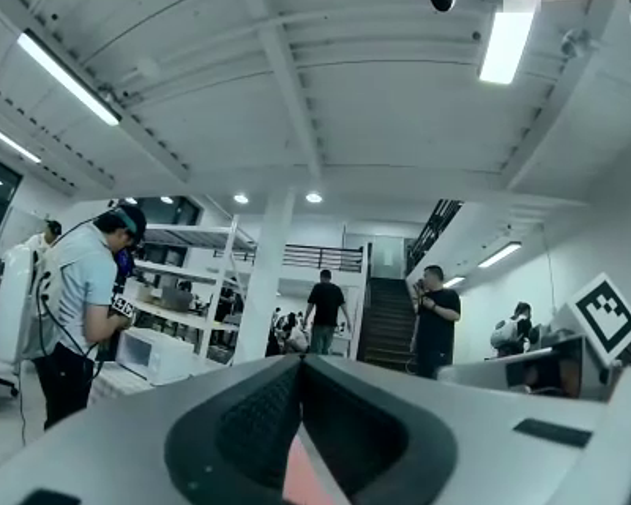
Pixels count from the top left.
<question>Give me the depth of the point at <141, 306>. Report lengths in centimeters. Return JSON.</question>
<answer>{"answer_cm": 184.3}</answer>
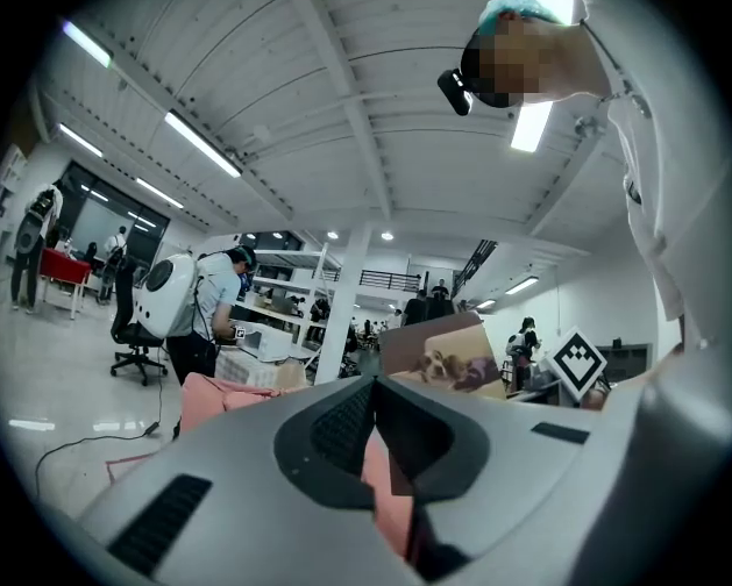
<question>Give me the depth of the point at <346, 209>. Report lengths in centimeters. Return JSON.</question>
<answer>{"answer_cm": 268.8}</answer>
